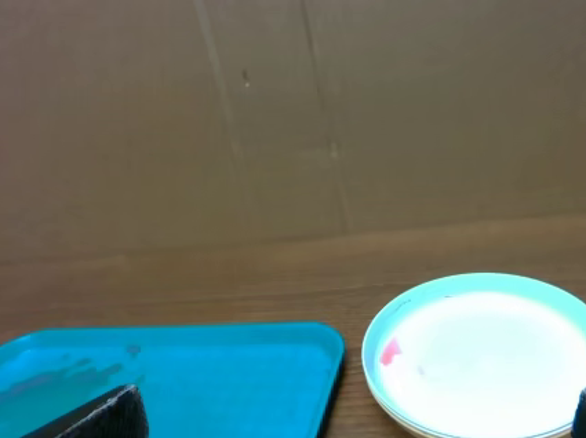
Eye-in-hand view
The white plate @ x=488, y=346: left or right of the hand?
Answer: right
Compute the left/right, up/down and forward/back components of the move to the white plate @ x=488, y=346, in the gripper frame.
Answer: right by 4.2 inches, down by 6.1 inches, forward by 9.0 inches
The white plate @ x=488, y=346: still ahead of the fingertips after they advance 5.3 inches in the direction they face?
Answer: yes
